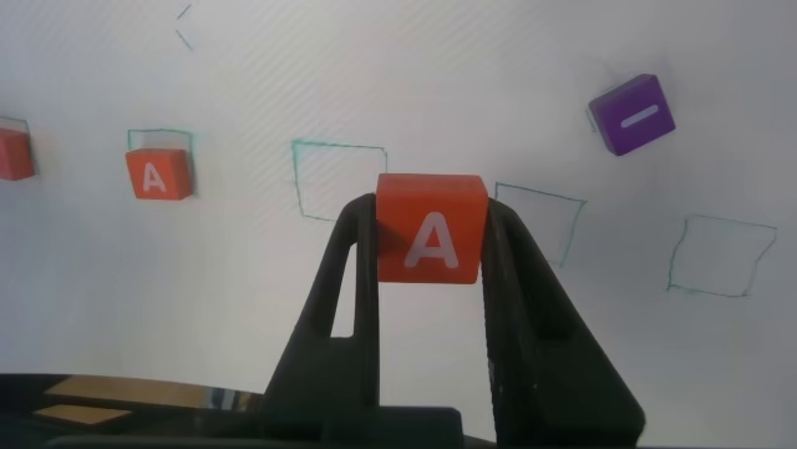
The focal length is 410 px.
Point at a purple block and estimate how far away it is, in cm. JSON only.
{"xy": [631, 116], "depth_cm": 19.8}
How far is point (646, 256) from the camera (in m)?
0.24
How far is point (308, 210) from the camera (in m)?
0.26
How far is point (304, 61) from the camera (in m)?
0.22
